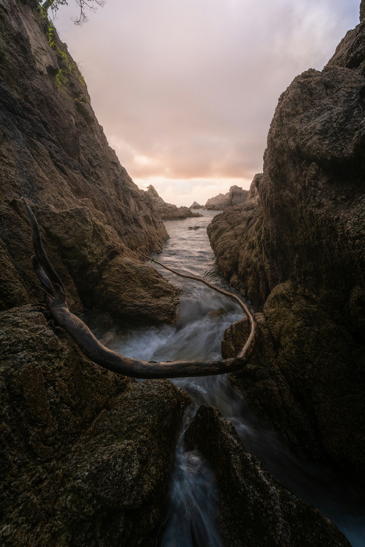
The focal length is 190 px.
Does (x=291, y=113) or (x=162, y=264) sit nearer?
(x=291, y=113)

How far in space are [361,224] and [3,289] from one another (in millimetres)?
4558

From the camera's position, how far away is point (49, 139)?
19.4ft

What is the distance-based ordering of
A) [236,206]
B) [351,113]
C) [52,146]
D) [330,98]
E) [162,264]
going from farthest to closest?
1. [236,206]
2. [162,264]
3. [52,146]
4. [330,98]
5. [351,113]

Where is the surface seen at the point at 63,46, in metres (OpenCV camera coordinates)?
(-5.49, -10.49, 8.91)

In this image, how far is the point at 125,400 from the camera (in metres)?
2.44

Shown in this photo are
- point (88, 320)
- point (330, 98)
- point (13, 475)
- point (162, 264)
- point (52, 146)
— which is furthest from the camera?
point (162, 264)

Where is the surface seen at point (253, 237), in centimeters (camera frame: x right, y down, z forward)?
(219, -112, 599)

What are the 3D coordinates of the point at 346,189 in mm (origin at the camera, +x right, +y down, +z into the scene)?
(2207, -1138, 2598)

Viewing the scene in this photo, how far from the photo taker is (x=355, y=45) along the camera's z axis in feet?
10.1

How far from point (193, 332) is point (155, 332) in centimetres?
99

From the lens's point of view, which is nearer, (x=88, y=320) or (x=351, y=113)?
(x=351, y=113)

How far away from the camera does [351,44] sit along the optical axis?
322 cm

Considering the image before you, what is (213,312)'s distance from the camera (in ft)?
19.0

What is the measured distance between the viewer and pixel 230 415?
123 inches

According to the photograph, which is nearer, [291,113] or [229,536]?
[229,536]

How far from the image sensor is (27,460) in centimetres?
152

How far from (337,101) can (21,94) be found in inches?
310

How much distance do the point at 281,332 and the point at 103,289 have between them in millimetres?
3854

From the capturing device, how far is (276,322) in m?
3.28

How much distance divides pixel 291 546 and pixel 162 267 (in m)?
8.73

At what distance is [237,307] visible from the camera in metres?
5.80

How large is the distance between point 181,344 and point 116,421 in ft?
8.53
